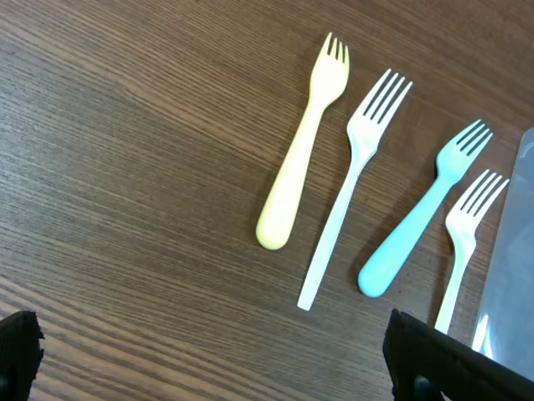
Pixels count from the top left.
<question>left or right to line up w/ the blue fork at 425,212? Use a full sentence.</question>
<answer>From the hand's current position, the blue fork at 425,212 is to the right.</answer>
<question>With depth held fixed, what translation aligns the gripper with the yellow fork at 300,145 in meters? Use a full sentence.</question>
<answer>To line the gripper up with the yellow fork at 300,145, it should move 0.057 m to the right and 0.000 m up.</answer>
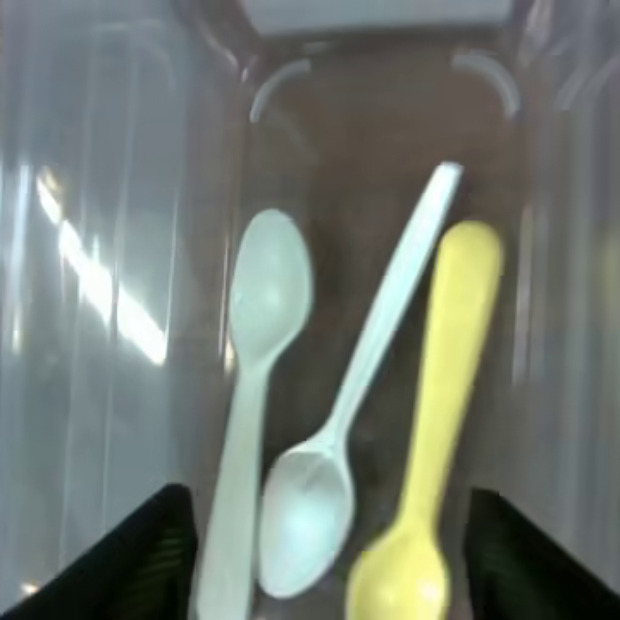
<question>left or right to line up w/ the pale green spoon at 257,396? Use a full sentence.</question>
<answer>From the hand's current position, the pale green spoon at 257,396 is to the left.</answer>
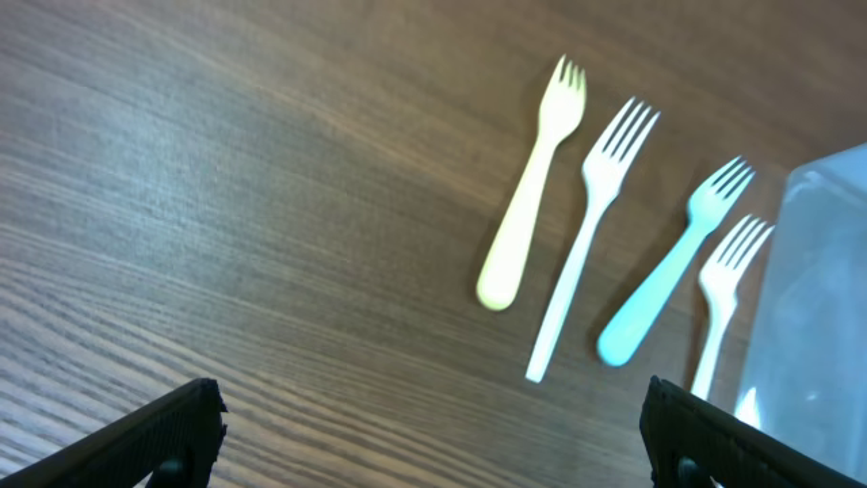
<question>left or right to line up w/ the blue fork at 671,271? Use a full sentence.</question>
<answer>From the hand's current position, the blue fork at 671,271 is to the right.</answer>
